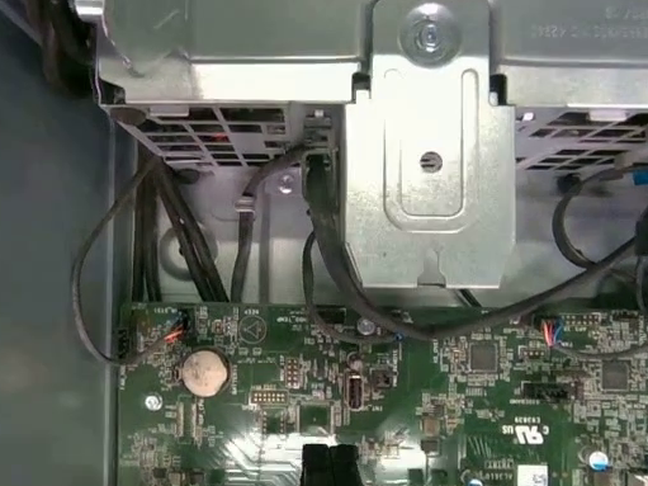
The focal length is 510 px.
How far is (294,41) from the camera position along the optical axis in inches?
5.78

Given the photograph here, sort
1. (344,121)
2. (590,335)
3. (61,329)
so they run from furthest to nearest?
1. (590,335)
2. (61,329)
3. (344,121)

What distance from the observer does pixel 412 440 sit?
220 mm

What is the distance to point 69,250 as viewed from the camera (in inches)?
6.96

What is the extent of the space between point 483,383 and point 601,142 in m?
0.108

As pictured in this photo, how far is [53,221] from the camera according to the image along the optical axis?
0.542 ft

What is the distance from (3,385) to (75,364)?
0.049m

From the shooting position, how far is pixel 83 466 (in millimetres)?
186

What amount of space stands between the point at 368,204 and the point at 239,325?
10.3 centimetres

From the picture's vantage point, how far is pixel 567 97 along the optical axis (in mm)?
152

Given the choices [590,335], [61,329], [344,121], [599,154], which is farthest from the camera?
[590,335]

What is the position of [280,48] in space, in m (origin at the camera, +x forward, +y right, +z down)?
(0.147, -0.013, -0.056)

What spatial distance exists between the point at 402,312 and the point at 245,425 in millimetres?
86

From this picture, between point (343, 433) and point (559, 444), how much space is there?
0.096 meters

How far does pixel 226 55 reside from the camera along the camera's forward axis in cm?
14.6

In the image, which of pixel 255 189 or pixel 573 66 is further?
pixel 255 189

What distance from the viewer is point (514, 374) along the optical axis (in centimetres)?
22.4

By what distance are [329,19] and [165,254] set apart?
136 mm

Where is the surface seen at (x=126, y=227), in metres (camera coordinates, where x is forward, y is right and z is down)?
(0.231, -0.093, -0.007)

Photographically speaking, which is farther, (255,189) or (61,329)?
(255,189)

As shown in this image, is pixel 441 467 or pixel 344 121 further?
pixel 441 467

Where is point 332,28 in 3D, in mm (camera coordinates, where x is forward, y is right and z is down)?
(147, 2, -61)

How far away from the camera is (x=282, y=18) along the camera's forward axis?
147 mm
